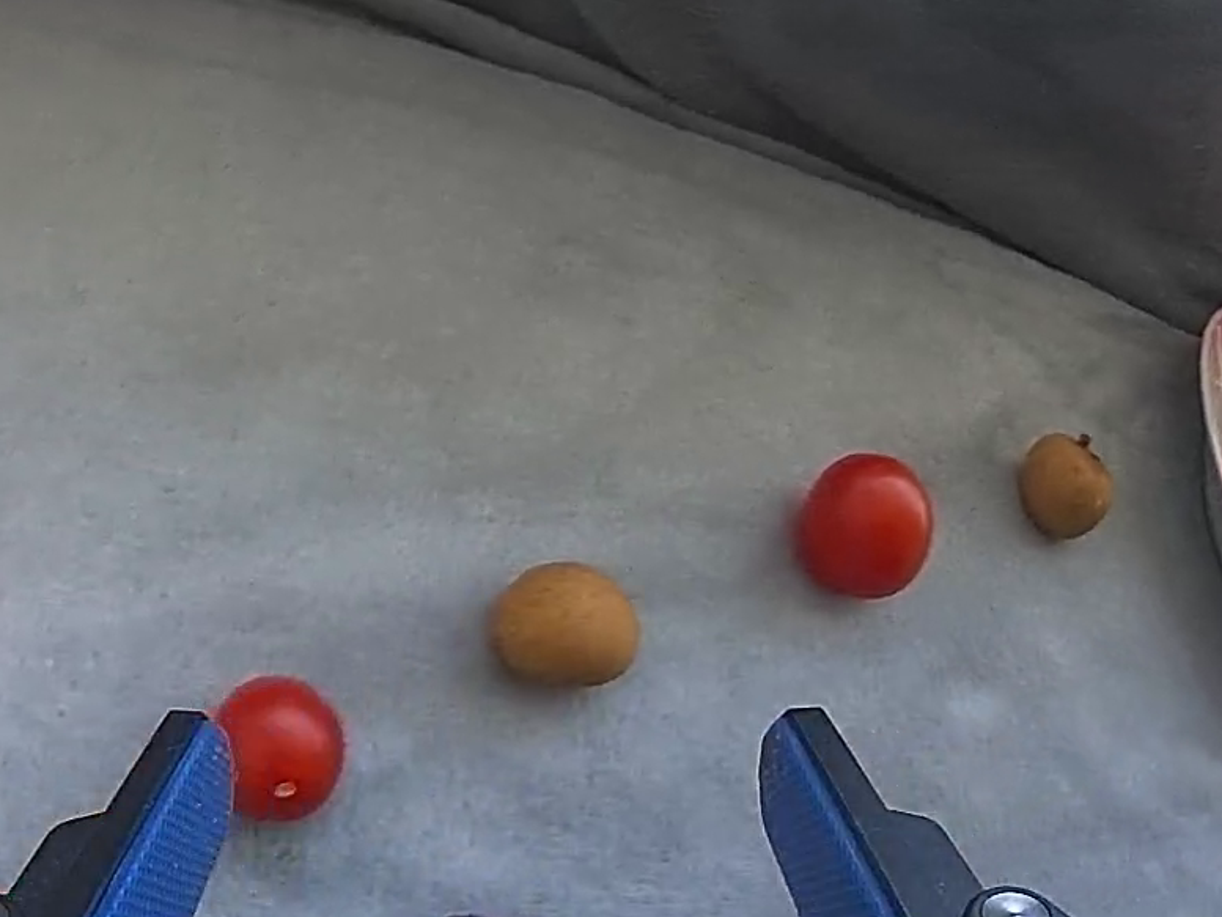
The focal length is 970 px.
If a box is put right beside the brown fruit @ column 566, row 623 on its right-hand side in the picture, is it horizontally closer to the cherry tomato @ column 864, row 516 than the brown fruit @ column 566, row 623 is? yes
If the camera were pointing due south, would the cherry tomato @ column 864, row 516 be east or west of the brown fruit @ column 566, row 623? west
